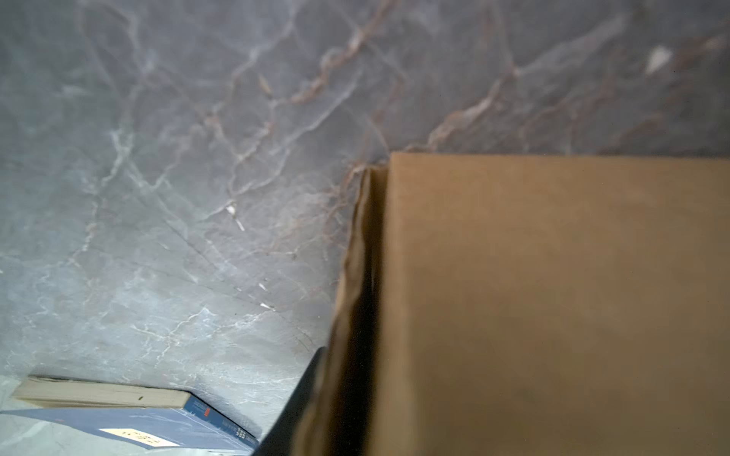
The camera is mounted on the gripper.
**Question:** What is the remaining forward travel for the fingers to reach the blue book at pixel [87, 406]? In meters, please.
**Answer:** around 0.047m

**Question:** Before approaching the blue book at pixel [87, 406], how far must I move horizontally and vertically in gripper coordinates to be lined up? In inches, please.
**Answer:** 7.7in to the left and 4.3in down

